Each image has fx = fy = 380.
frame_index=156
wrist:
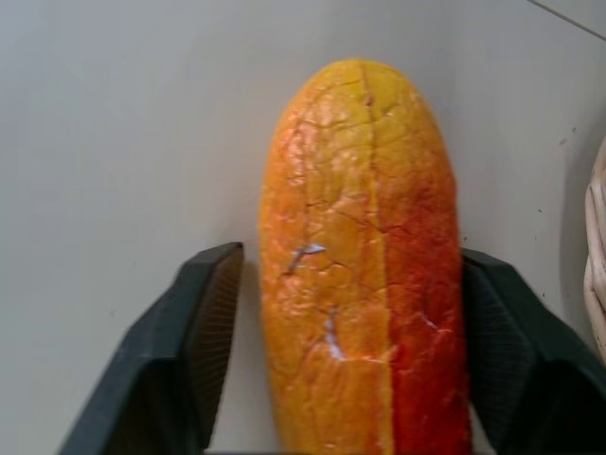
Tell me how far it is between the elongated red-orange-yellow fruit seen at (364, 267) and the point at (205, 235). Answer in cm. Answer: 5.1
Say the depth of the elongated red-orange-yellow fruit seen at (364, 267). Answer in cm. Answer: 6.8
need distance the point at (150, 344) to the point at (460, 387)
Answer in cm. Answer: 5.7
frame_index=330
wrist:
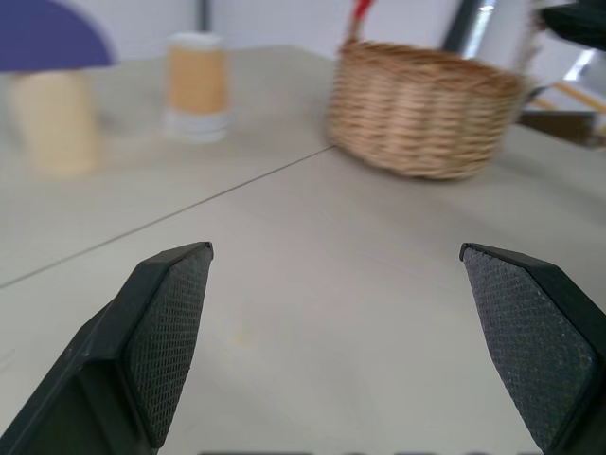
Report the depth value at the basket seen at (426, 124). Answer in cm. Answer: 35.8
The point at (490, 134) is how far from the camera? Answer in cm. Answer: 38.8
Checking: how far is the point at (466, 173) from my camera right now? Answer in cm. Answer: 41.3
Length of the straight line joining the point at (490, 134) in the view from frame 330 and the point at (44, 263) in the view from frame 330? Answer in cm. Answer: 41.3
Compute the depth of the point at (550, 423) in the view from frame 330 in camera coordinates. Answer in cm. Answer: 6.7
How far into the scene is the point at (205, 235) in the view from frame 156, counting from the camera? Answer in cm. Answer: 10.2
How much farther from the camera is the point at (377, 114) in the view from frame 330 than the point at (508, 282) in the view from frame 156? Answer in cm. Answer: 29.3
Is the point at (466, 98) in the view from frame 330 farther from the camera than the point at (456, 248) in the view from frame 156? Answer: Yes.
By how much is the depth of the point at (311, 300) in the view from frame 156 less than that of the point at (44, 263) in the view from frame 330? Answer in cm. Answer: 16.9
